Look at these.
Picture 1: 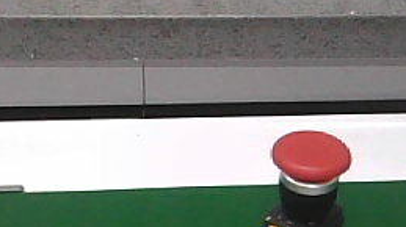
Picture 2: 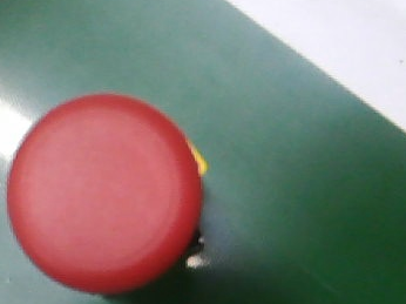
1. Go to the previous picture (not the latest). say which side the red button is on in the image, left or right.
right
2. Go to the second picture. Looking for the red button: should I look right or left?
left
